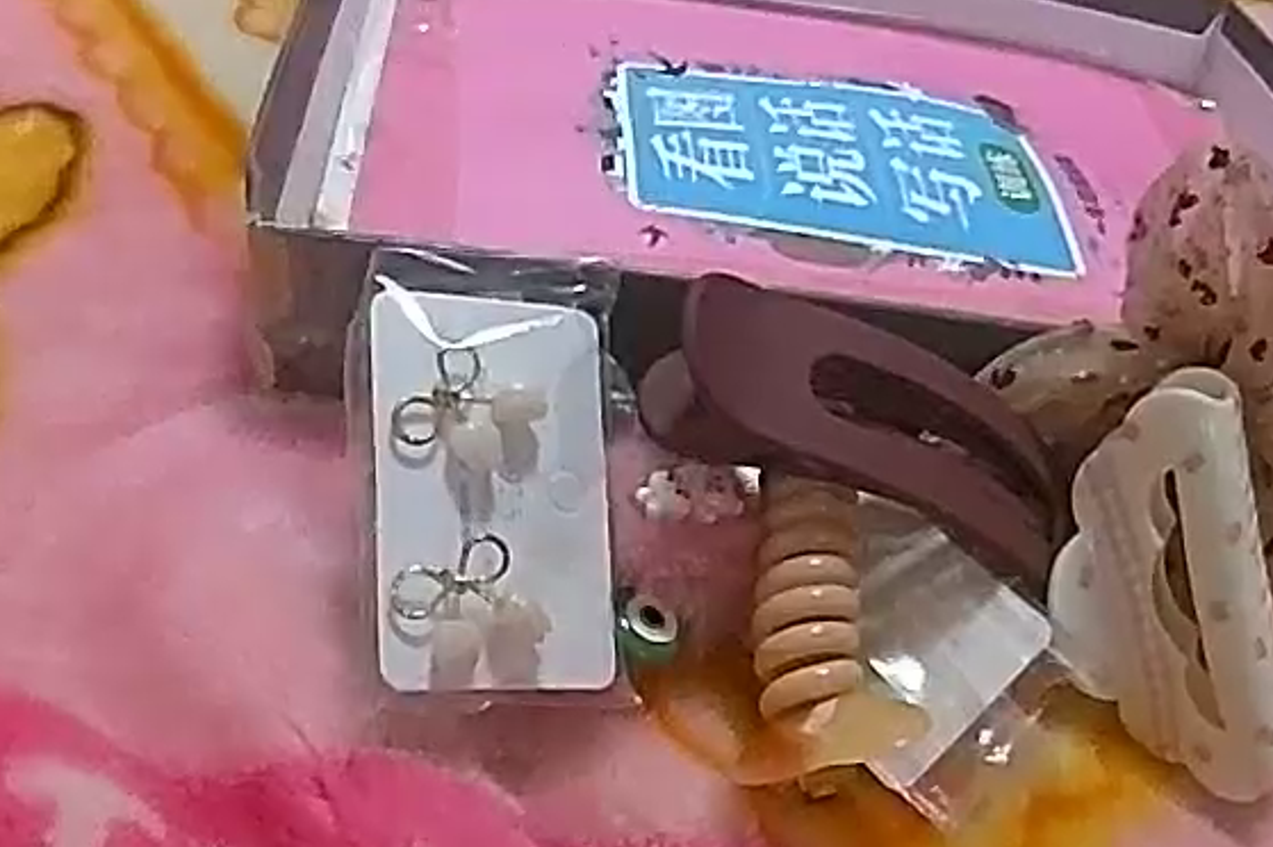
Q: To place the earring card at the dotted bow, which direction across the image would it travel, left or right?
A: right
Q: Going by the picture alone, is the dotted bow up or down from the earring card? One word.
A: up
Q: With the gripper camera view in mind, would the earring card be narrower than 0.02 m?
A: no
